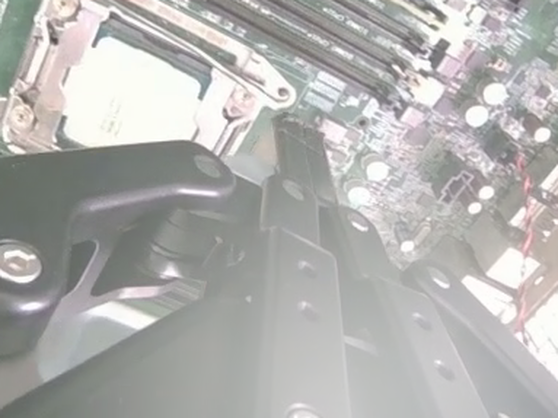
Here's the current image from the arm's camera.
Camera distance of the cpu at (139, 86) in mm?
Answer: 199 millimetres
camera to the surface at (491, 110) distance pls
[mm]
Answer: 217 millimetres
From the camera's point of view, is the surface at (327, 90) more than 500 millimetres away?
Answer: No
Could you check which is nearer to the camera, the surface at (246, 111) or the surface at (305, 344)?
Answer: The surface at (305, 344)
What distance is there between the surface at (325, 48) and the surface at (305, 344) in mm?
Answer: 144 millimetres
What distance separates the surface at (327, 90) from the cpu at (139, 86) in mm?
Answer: 68 millimetres
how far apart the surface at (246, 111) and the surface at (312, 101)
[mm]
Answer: 25 millimetres
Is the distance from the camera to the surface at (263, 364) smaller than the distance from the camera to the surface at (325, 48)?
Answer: Yes
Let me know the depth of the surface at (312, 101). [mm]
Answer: 213 millimetres
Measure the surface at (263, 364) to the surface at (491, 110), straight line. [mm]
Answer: 175 millimetres
